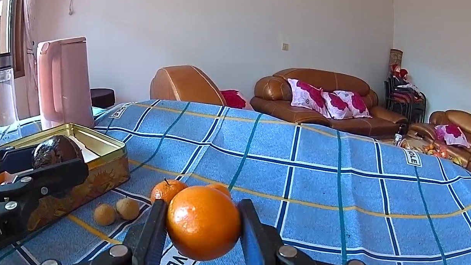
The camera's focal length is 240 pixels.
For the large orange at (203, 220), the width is 3.3cm.
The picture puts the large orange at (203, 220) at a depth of 9.5cm.
